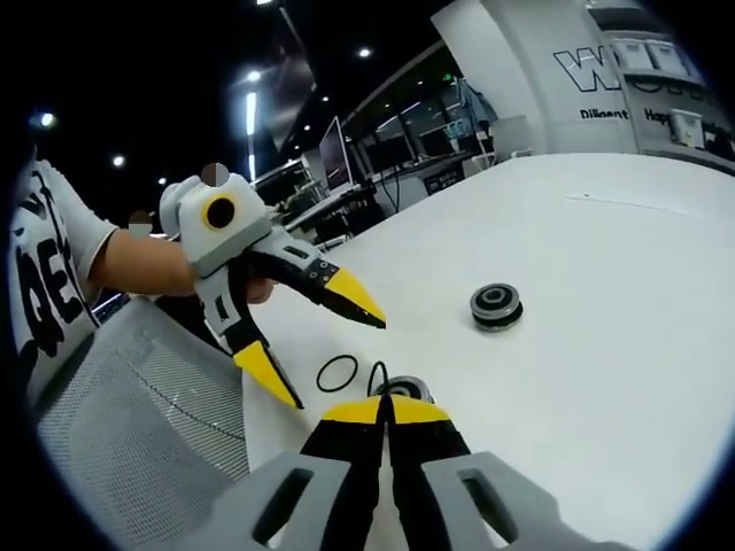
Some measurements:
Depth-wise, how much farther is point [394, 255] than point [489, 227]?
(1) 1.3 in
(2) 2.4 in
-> 2
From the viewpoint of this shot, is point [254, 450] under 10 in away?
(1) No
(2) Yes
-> 2
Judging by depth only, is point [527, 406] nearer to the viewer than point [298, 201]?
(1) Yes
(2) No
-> 1
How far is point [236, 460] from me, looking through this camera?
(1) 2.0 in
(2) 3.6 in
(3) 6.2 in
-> 3
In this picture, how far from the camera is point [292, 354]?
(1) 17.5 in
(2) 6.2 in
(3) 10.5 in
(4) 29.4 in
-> 3
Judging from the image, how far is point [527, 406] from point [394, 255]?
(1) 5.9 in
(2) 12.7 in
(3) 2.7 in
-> 2
